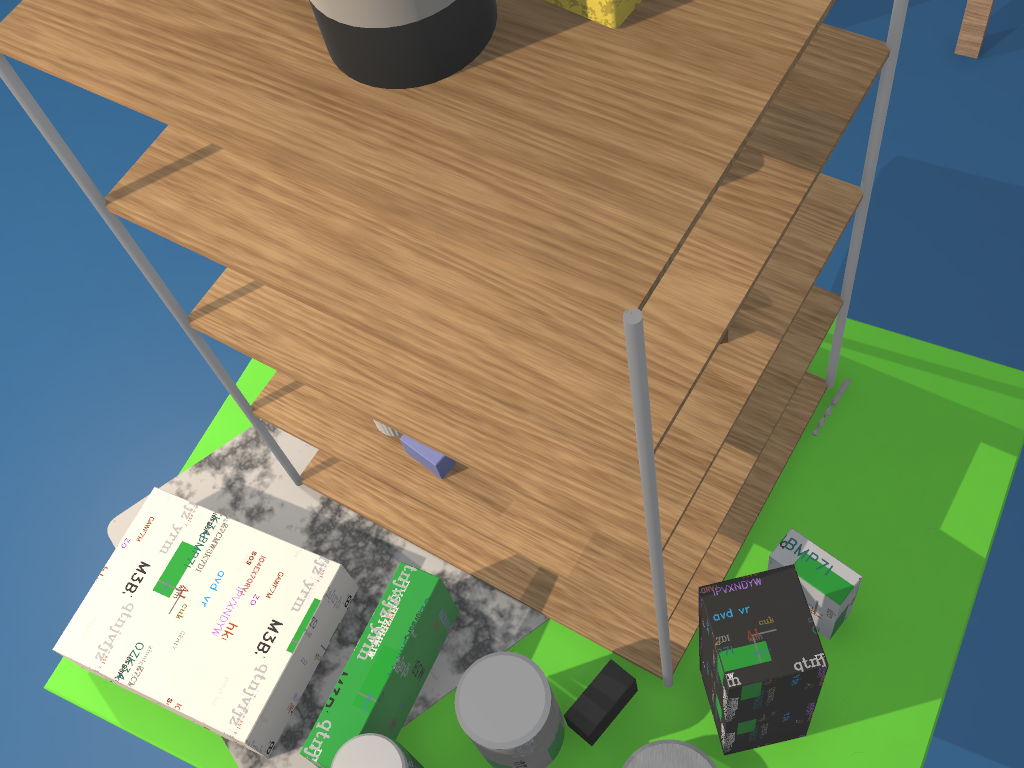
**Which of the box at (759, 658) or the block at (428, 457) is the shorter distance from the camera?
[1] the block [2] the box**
2

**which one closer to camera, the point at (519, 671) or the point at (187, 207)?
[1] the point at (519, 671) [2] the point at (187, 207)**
2

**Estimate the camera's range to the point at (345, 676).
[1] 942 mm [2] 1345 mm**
1

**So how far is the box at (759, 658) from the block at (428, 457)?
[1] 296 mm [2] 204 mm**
1

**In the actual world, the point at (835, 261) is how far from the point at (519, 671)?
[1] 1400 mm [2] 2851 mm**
1

